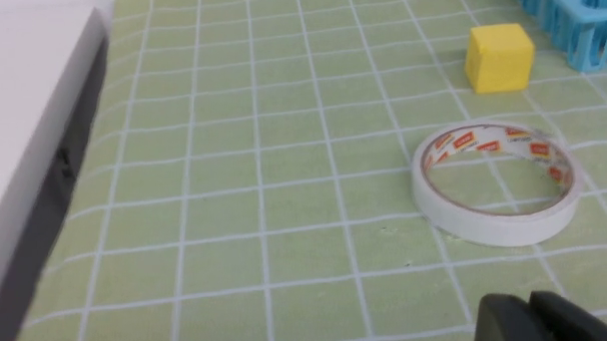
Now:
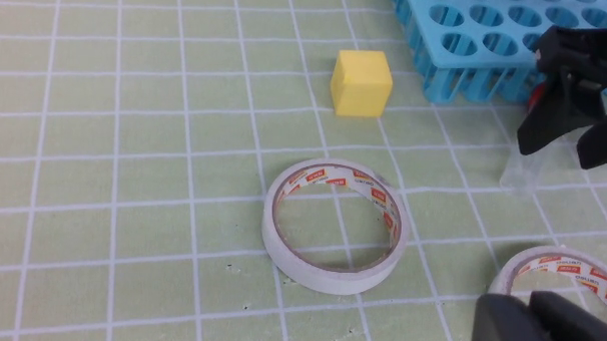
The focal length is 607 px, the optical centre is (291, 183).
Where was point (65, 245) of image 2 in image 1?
[217, 223]
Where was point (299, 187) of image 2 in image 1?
[447, 155]
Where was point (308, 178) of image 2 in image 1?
[455, 143]
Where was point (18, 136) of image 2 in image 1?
[168, 144]
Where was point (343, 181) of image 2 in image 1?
[495, 144]
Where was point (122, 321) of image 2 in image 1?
[279, 283]
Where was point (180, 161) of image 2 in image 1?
[320, 147]
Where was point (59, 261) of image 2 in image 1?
[213, 236]
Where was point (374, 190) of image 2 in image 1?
[533, 145]
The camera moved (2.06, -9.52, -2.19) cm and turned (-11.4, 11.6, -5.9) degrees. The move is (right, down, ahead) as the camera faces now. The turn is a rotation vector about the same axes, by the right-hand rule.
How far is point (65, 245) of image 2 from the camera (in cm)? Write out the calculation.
Same point in image 1: (217, 223)
Lens distortion: small
Corrected for the turn = (217, 223) rotated by (11.4, -11.6, 5.9) degrees = (88, 86)
Parallax in y = 86 - 245 = -159 px
Pixels from centre = 86 - 183 = -97 px
Depth = (focal length * move down - pixels from centre * move ahead) / parallax = (607 * (-9.52) - (-97) * (-2.19)) / (-159) = (-5778.64 - 212.43) / (-159) = -5991.07 / (-159) = 37.7 cm
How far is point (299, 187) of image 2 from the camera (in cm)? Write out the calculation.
Same point in image 1: (447, 155)
Lens distortion: small
Corrected for the turn = (447, 155) rotated by (11.4, -11.6, 5.9) degrees = (331, 44)
Parallax in y = 44 - 187 = -143 px
Pixels from centre = 44 - 183 = -139 px
Depth = (focal length * move down - pixels from centre * move ahead) / parallax = (607 * (-9.52) - (-139) * (-2.19)) / (-143) = (-5778.64 - 304.41) / (-143) = -6083.05 / (-143) = 42.5 cm
